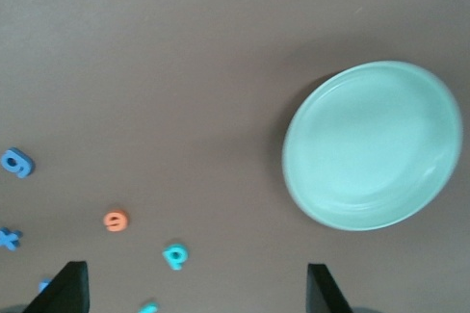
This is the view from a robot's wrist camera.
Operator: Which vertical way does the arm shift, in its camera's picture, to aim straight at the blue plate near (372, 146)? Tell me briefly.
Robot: Up, in the camera frame.
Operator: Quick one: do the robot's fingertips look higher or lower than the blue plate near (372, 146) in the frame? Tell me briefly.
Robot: The robot's fingertips are lower in the frame.
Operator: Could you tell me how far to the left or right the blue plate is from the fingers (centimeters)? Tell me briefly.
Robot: Close to 18.4 cm right.
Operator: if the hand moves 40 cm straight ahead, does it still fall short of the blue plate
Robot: no
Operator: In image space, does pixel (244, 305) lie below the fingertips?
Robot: Yes.
